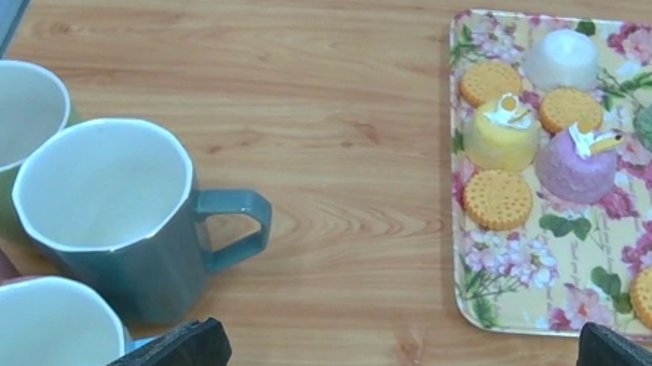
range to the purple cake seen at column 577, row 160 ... 0.439 m.
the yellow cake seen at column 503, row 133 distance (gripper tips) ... 0.328 m.
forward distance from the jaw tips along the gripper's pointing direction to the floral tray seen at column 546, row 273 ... 0.182 m.
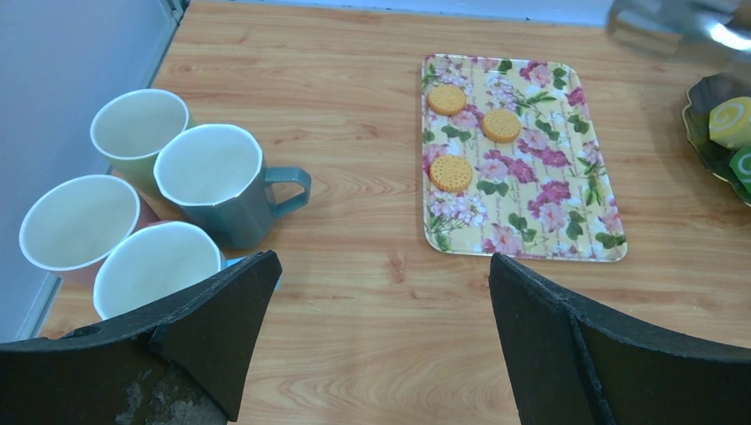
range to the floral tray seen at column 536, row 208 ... 0.424 m.
